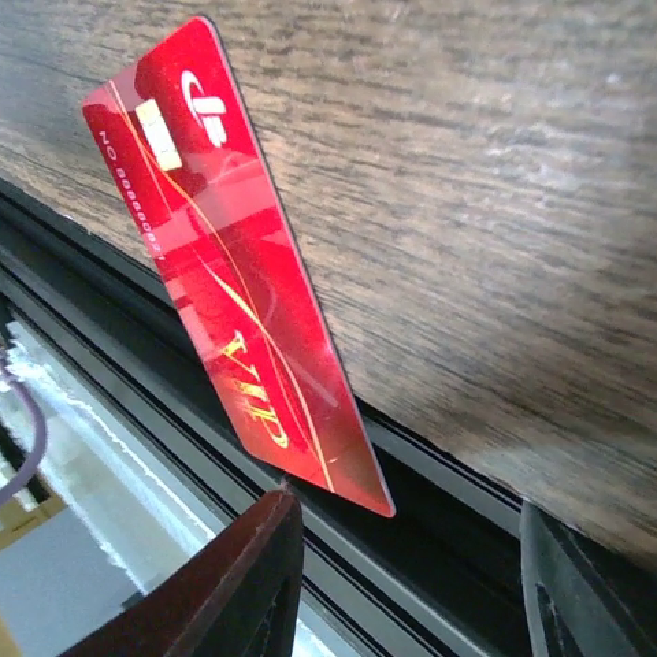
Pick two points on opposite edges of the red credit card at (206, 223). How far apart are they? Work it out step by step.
Physical span: about 8.6 cm
Edge pixels: (144, 56), (301, 477)
Apparent span = sqrt((301 - 144)^2 + (477 - 56)^2) = 449 px
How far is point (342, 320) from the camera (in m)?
0.081
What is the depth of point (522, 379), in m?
0.062
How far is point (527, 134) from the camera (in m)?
0.047
